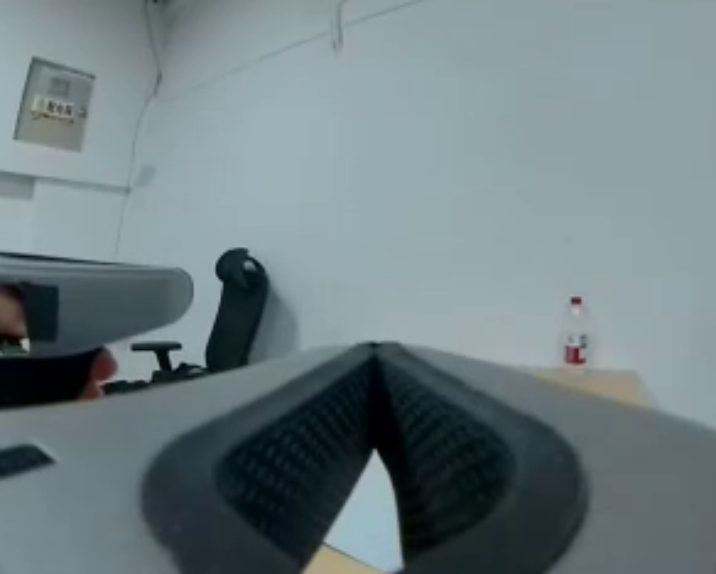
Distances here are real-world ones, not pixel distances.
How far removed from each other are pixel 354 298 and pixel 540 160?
0.848m

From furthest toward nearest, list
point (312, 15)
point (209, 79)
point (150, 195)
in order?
point (150, 195) > point (209, 79) > point (312, 15)

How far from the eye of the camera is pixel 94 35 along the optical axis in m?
1.852

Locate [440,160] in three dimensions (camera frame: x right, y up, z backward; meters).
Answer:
(0.288, 0.429, -1.209)

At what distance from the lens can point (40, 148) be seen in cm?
182.0

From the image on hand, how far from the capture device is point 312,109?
4.895 feet

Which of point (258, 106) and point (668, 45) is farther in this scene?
point (258, 106)

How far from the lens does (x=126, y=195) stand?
2.327 meters

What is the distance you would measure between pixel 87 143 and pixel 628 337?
2.982 m

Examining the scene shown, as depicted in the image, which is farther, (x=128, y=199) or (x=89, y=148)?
(x=128, y=199)

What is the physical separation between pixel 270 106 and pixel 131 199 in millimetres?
1427

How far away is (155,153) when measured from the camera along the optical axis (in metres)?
2.287

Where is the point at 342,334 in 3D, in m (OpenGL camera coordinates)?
(-0.063, -0.191, -1.531)

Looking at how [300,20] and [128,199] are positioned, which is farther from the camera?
[128,199]

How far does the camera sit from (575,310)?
1014mm

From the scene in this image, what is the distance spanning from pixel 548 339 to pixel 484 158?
0.617 m

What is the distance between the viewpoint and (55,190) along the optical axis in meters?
1.967

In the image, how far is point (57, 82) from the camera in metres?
1.779

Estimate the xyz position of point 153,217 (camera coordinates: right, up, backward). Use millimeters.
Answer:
(-1382, 399, -2317)

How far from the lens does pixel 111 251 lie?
2333mm

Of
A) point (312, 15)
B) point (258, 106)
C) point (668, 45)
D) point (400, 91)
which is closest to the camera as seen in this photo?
point (668, 45)

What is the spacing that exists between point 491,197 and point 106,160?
243.7cm

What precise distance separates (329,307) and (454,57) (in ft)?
3.596
